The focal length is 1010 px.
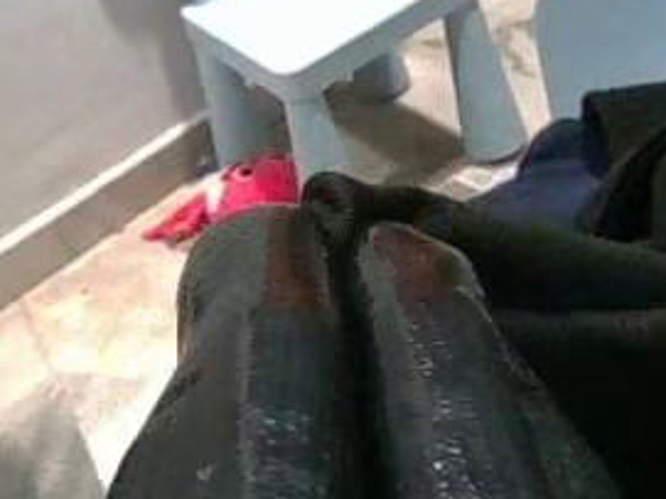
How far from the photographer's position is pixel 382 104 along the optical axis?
59.58 inches

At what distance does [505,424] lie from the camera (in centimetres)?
6.5

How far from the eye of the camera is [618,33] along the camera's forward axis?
471mm

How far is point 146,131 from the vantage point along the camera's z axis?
1393mm

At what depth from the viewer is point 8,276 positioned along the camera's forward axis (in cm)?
132.5

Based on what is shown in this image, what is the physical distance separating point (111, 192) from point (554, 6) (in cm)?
99.5

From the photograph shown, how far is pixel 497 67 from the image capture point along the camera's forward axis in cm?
128.1

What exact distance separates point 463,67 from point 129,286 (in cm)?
52.4

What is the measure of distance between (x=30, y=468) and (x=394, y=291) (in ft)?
3.786

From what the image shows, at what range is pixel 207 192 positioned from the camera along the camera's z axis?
1.318 metres

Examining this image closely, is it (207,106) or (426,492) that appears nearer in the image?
(426,492)

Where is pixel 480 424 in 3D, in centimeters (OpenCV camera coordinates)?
(0.9, 1.1, 6.4)

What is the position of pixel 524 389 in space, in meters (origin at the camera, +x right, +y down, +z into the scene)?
(0.013, 0.009, 0.069)

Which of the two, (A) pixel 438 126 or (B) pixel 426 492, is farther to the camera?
(A) pixel 438 126

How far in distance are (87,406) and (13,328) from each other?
0.198m

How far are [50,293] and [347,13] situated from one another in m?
0.557

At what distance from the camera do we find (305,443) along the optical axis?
0.062 meters

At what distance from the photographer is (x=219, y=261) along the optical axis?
86 mm

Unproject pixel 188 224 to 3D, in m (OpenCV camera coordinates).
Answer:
(-0.201, -0.035, 1.365)
